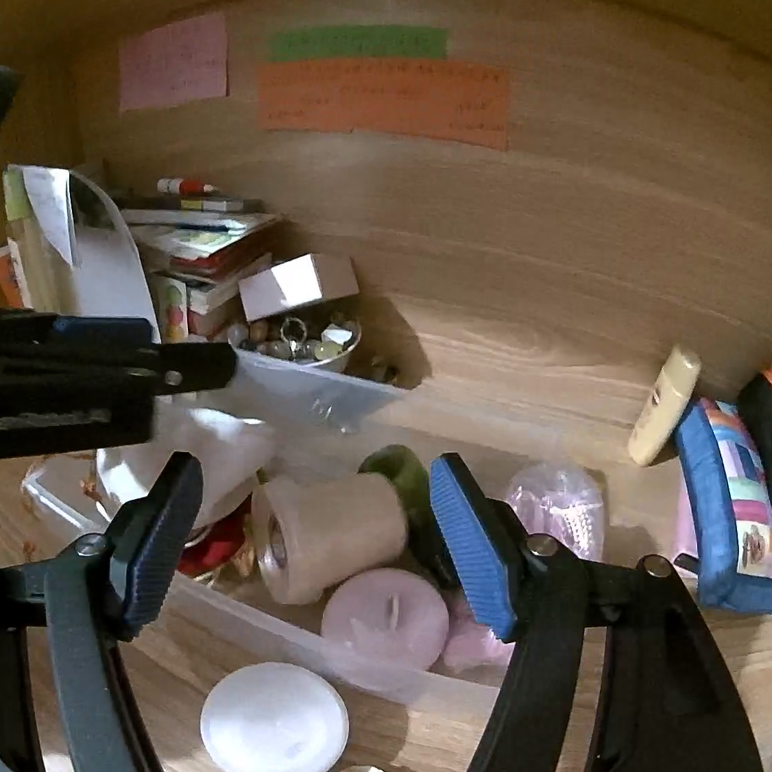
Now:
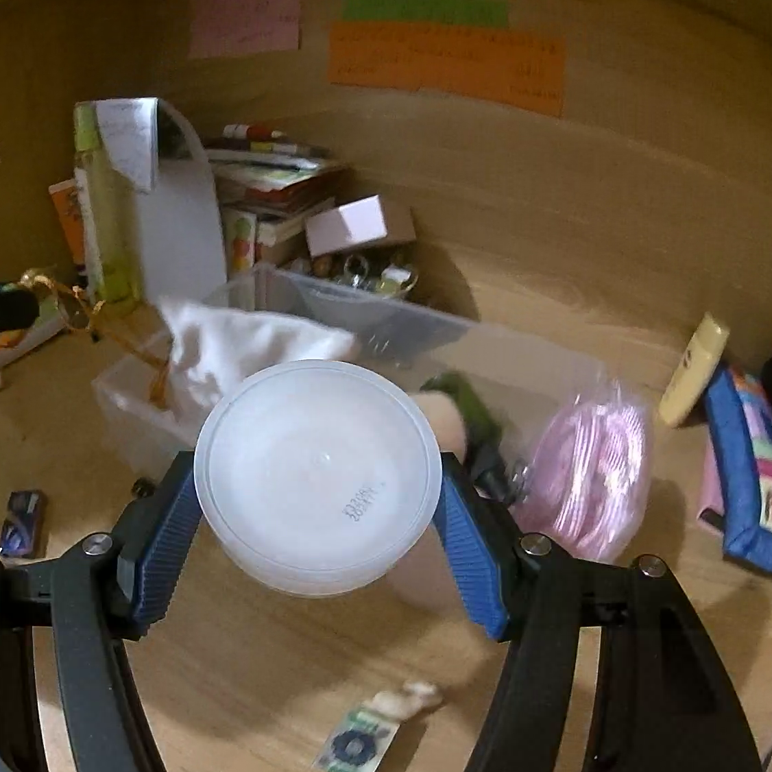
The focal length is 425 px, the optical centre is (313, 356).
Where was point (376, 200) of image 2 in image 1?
[309, 260]
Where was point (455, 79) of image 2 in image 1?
[391, 117]
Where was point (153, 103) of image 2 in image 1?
[65, 175]
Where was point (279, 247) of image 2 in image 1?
[213, 314]
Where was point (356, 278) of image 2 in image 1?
[294, 342]
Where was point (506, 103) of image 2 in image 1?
[447, 140]
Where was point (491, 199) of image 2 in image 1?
[436, 245]
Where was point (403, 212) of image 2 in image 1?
[342, 266]
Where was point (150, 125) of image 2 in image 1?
[65, 199]
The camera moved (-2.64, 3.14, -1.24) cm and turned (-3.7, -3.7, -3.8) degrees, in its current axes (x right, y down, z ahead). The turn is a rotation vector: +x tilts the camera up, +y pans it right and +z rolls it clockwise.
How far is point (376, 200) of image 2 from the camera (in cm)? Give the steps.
Same point in image 1: (309, 260)
Lens distortion: too large to triangulate
Depth ≈ 30.5 cm
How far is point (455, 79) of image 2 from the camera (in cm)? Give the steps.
Same point in image 1: (391, 117)
Lens distortion: too large to triangulate
Depth ≈ 27.5 cm
